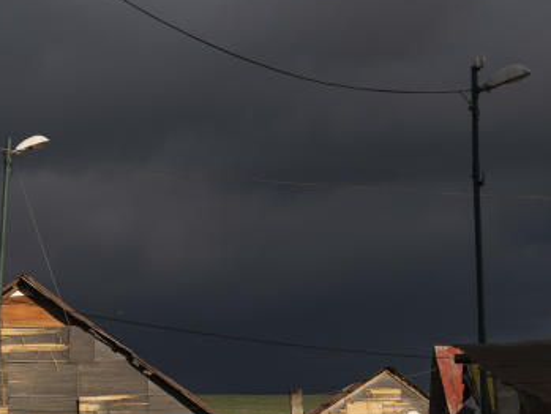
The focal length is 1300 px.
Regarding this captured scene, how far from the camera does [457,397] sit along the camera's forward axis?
35653 mm

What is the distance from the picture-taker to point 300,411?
2482 inches

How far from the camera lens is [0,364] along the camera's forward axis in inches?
1391

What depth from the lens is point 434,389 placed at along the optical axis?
2941 centimetres

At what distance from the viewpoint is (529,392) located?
17.1 metres

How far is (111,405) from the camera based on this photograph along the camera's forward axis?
35.0 m

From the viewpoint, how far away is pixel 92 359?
3530 cm

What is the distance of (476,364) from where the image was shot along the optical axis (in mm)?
18847

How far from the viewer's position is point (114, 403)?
115 ft

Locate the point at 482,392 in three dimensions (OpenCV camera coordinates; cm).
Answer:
(301, 272, 1927)

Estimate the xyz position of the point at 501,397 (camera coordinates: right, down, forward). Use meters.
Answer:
(3.39, 2.87, 19.86)
